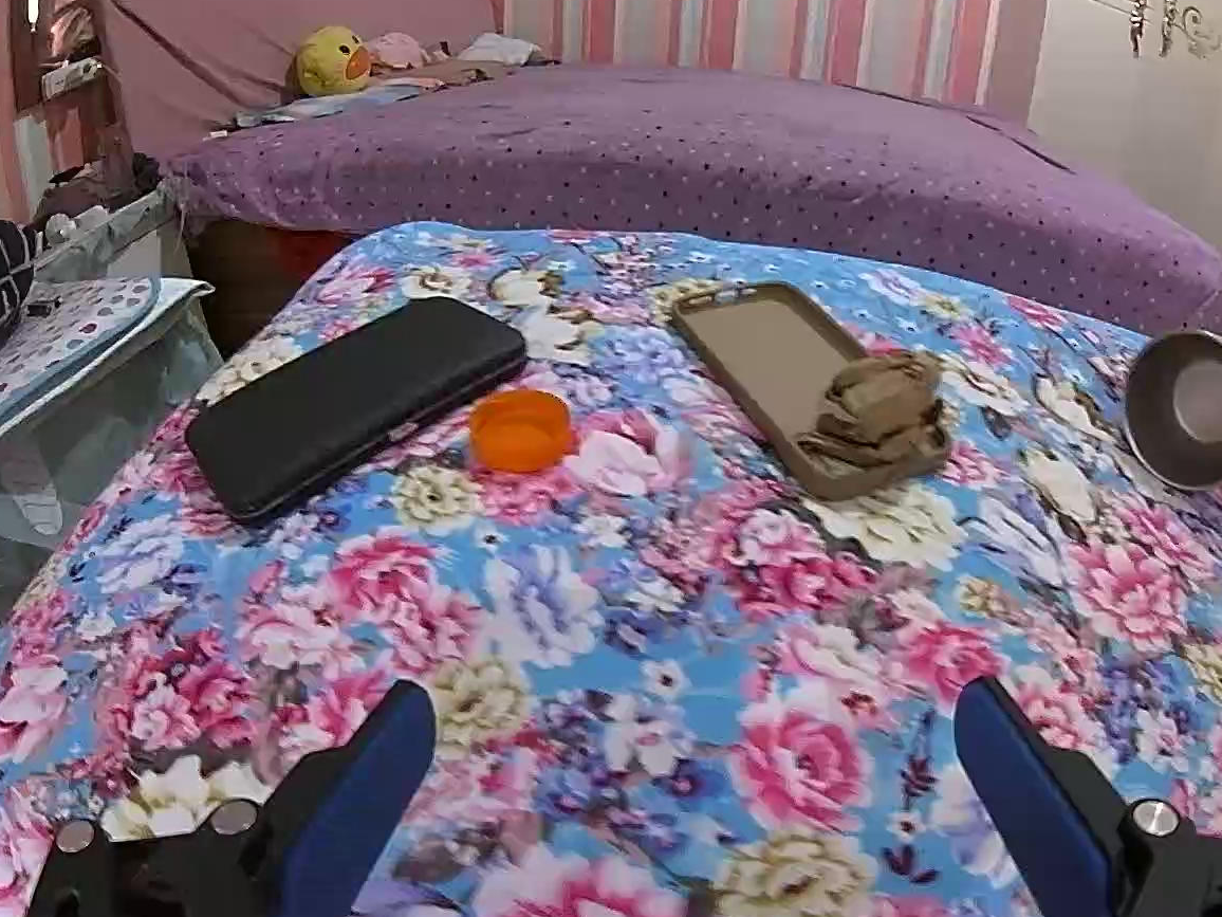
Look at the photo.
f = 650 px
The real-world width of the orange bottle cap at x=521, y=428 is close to 42 mm.
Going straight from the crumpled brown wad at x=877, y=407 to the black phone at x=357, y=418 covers 201 mm.
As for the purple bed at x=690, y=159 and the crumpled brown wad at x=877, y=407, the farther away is the purple bed.
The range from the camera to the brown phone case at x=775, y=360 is 305 mm.
